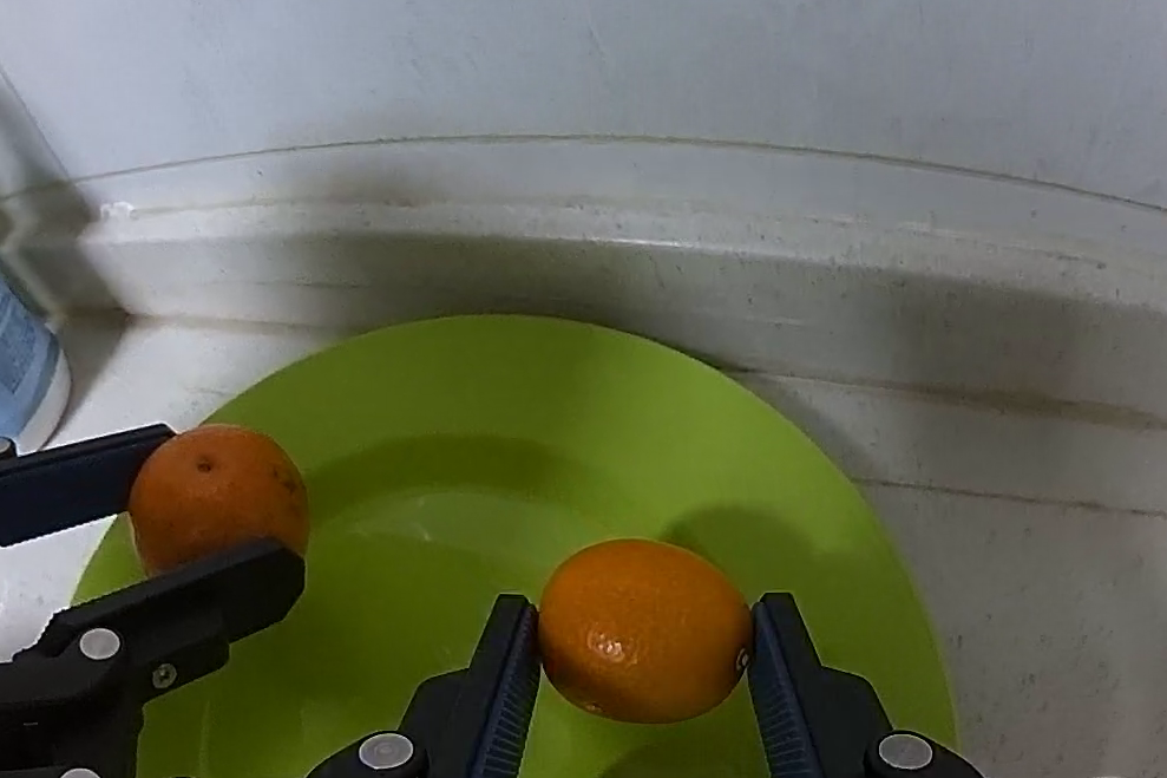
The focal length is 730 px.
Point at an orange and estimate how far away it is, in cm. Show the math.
Location: (642, 626)
Edges: (538, 631), (751, 631)
Span in pixels = 751 - 538 = 213 px
Physical span ≈ 3.4 cm
Distance = focal length × physical span / span in pixels = 730 × 3.4 / 213 = 11.7 cm
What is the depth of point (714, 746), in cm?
13.6
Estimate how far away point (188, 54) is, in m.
0.15
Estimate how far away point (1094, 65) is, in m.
0.11
